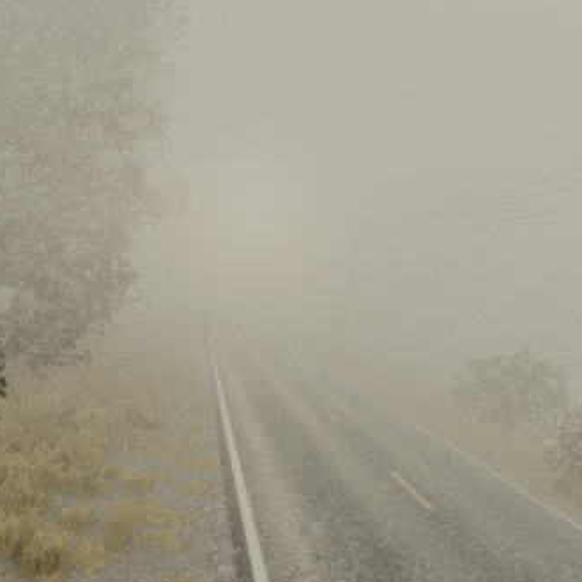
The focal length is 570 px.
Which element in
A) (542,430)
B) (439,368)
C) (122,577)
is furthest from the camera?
(439,368)

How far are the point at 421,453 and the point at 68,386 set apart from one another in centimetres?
978

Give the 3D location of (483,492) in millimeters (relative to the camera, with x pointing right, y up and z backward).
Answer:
(4147, -4270, -14445)

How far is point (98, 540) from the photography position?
8.04 meters

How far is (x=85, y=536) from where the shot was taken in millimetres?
8050

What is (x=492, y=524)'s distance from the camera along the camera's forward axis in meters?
12.0

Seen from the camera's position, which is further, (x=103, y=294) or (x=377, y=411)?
(x=377, y=411)

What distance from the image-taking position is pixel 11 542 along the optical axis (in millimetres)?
7057

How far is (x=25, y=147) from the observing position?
16.3m

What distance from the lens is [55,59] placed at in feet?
55.1

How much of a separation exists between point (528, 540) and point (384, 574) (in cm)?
414

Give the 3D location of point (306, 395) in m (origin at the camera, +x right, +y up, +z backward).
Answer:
(0.44, -3.77, -23.25)

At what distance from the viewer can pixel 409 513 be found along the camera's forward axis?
11.4 m

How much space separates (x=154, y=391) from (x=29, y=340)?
431cm

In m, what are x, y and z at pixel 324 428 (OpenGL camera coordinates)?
(0.81, -3.72, -17.46)

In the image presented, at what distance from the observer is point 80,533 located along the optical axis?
8.11m

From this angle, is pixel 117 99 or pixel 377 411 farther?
pixel 377 411

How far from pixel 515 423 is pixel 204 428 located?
15545 millimetres

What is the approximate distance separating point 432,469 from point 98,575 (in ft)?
32.9

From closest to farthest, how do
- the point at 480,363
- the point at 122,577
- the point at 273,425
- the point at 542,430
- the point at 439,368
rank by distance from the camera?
the point at 122,577, the point at 273,425, the point at 542,430, the point at 480,363, the point at 439,368

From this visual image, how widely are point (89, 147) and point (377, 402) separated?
55.0 ft

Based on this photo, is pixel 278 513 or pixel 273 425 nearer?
pixel 278 513

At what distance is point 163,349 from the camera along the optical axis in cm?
2660
